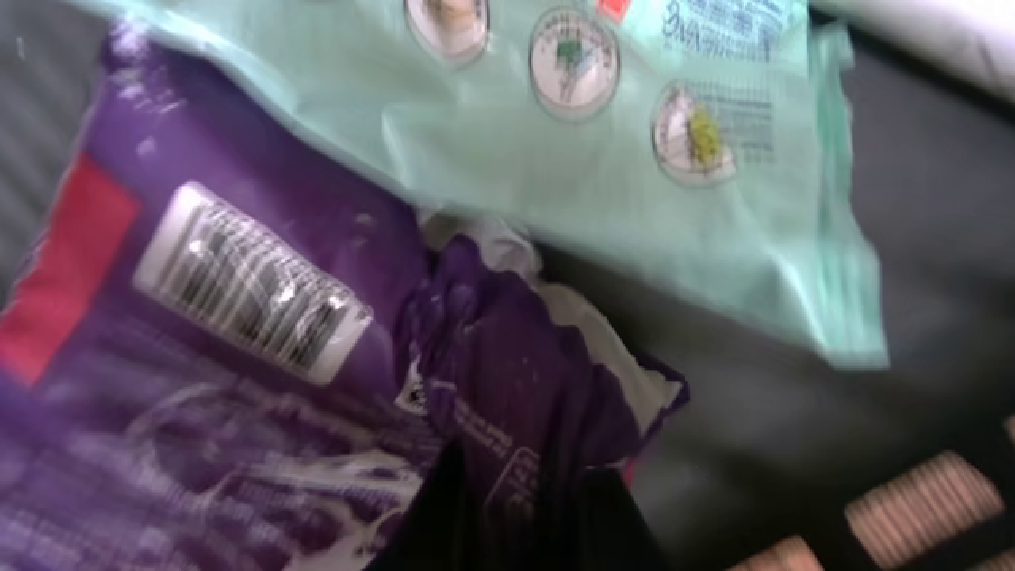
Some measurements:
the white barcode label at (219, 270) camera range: 0.133 metres
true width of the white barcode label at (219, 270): 0.030 metres
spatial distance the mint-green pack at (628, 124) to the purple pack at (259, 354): 0.115 metres
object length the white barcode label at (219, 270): 0.059 metres
